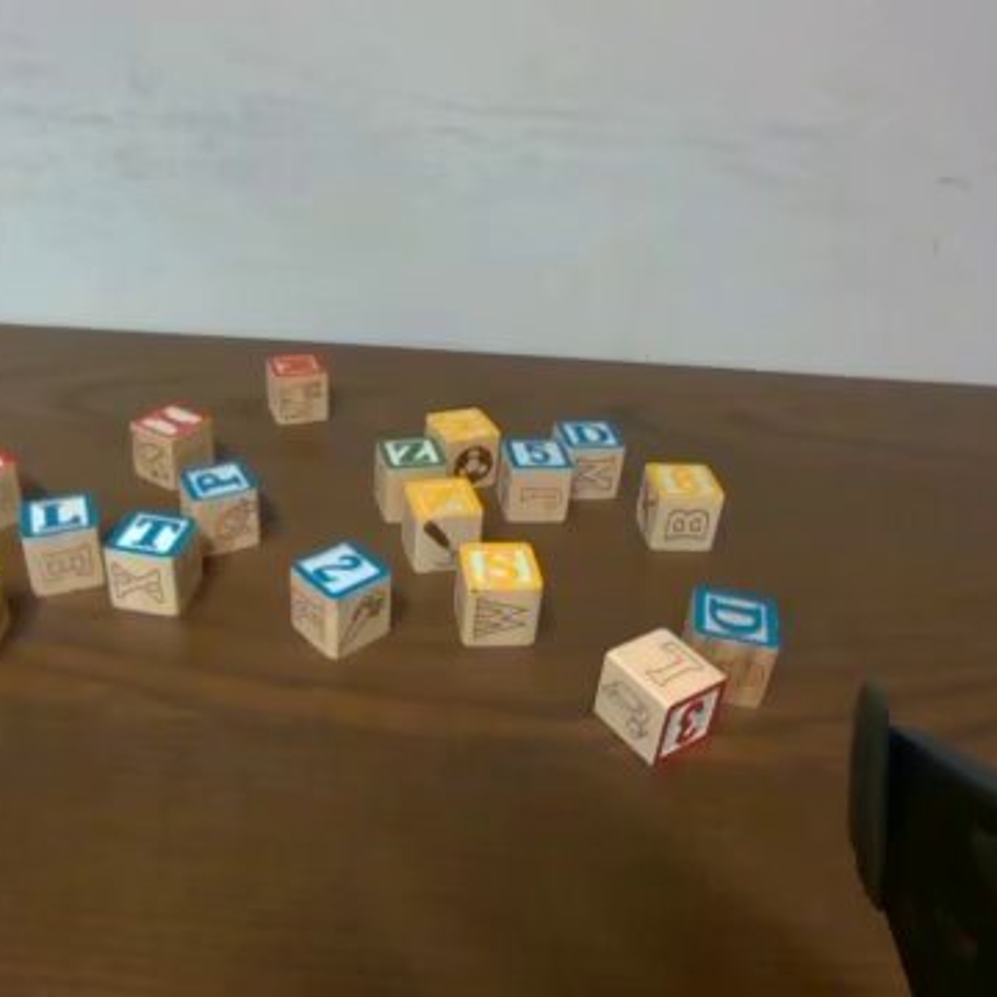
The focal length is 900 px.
Looking at this photo, what's the depth of the yellow-faced cube at column 682, row 488?
Answer:
40.7 cm or so.
What's the depth of the wooden cube at column 657, row 704 in this frame?
Answer:
Close to 30.1 cm.
Width across the yellow-faced cube at column 682, row 488, please.
Answer:
About 3.7 cm, judging by the image.
The wooden cube at column 657, row 704 less wide than 11 cm? Answer yes or no.
Answer:
Yes.
